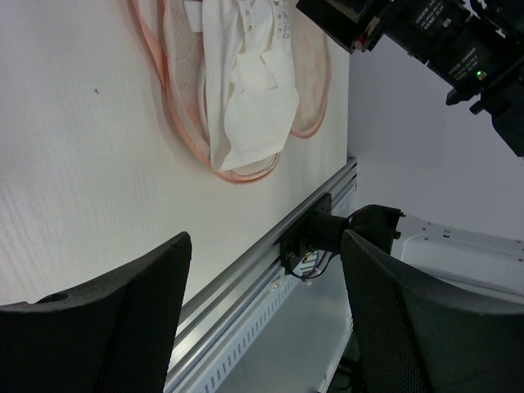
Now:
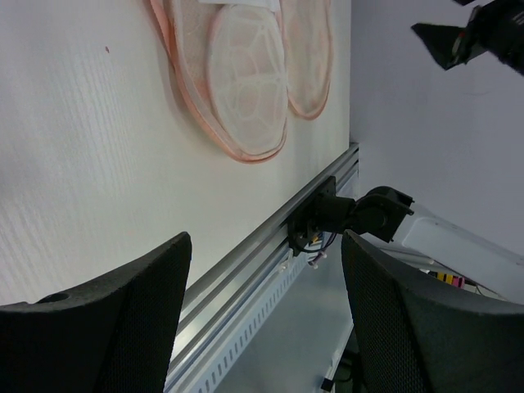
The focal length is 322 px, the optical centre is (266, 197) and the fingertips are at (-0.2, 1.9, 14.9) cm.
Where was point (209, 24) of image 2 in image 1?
[201, 51]
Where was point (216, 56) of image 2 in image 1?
[207, 83]
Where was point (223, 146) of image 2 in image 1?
[212, 167]
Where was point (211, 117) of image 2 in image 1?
[201, 141]
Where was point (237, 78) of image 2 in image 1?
[230, 102]
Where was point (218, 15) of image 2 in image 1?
[210, 43]
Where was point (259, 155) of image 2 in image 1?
[250, 175]
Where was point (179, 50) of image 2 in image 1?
[171, 76]
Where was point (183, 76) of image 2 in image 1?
[174, 101]
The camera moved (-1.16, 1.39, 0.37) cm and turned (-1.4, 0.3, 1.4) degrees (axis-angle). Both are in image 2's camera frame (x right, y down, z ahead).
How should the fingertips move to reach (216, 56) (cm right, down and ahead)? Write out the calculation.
Match in image 1: (207, 83)
Lens distortion: small
Corrected for the turn = (207, 83) rotated by (1.4, -0.3, -1.4) degrees = (202, 75)
Parallax in y = 75 - 56 = 19 px
Pixels from centre = 75 - 197 = -122 px
Depth = (focal length * move down - pixels from centre * move ahead) / parallax = (322 * 1.39 - (-122) * 0.37) / 19 = (447.58 - (-45.14)) / 19 = 492.72 / 19 = 25.9 cm
Right of the camera = (x - centre x) * depth / focal length = (216 - 266) * 25.9 / 322 = -4.0 cm
Down from the camera = (y - centre y) * depth / focal length = (56 - 197) * 25.9 / 322 = -11.3 cm
Offset = (right, down, depth) - fingertips = (-4.0, -11.3, 25.9) - (-0.2, 1.9, 14.9) = (-3.8, -13.2, 11.0) cm
Would the fingertips close on that exact spot? no
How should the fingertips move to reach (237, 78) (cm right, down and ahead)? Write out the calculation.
Match in image 1: (230, 102)
Lens distortion: small
Corrected for the turn = (230, 102) rotated by (1.4, -0.3, -1.4) degrees = (226, 94)
Parallax in y = 94 - 78 = 16 px
Pixels from centre = 94 - 197 = -103 px
Depth = (focal length * move down - pixels from centre * move ahead) / parallax = (322 * 1.39 - (-103) * 0.37) / 16 = (447.58 - (-38.11)) / 16 = 485.69 / 16 = 30.4 cm
Right of the camera: about -2.7 cm
Down from the camera: about -11.4 cm
Offset = (right, down, depth) - fingertips = (-2.7, -11.4, 30.4) - (-0.2, 1.9, 14.9) = (-2.5, -13.3, 15.5) cm
Would the fingertips close on that exact spot? no
